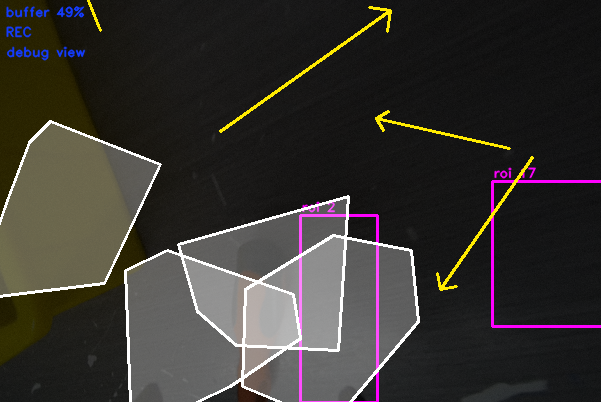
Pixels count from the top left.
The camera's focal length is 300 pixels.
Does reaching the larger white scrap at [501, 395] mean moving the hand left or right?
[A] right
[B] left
[A] right
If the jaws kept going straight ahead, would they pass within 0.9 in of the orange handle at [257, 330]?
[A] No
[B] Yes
[B] Yes
